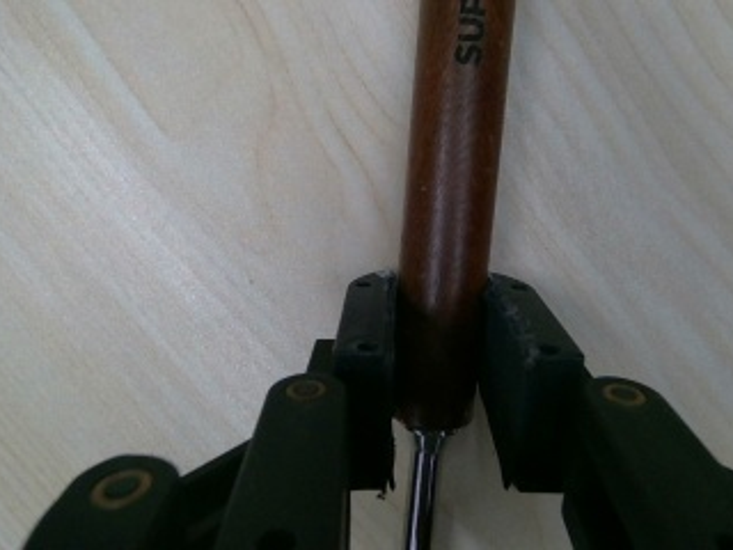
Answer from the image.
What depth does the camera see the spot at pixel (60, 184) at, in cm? 11.3 centimetres or so.
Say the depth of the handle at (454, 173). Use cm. Approximately 7.8 centimetres.
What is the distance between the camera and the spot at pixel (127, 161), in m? Looks like 0.111 metres.
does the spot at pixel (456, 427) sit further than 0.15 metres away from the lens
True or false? false
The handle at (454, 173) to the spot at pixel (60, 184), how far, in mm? Estimated: 89 millimetres.
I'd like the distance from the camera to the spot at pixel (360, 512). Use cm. Roughly 11.4 centimetres from the viewpoint.
